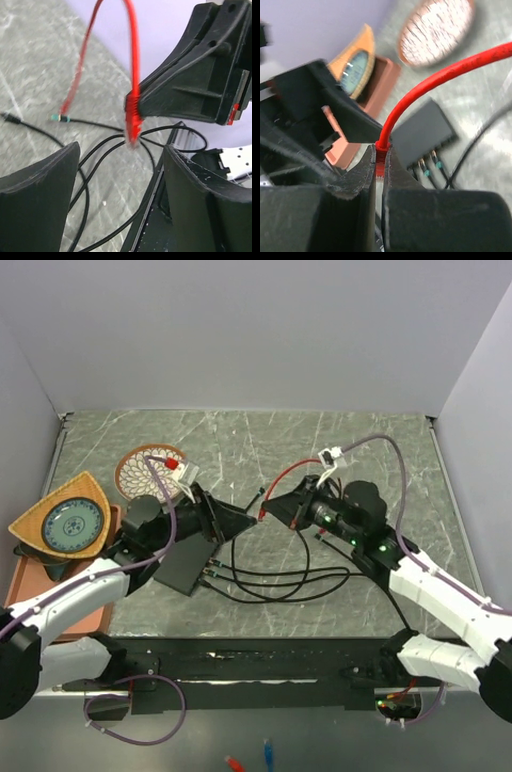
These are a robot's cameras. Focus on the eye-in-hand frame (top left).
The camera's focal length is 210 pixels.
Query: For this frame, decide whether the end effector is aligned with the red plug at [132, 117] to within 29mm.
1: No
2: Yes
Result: 2
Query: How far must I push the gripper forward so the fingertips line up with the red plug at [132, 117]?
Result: 21mm
